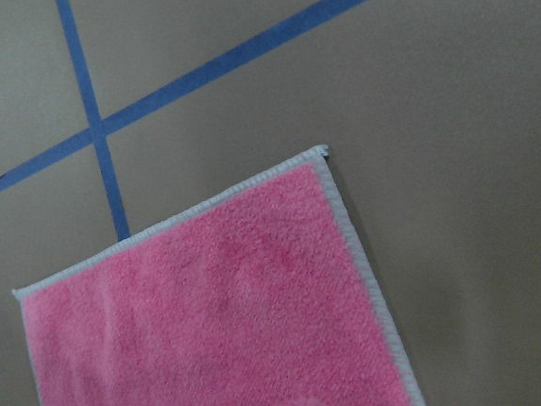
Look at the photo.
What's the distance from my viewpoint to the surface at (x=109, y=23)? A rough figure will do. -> 26 centimeters
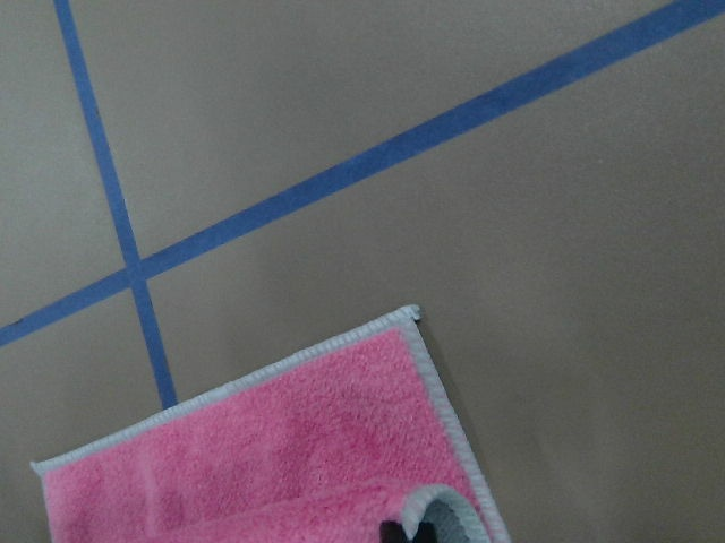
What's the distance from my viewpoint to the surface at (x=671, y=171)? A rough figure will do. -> 17 centimeters
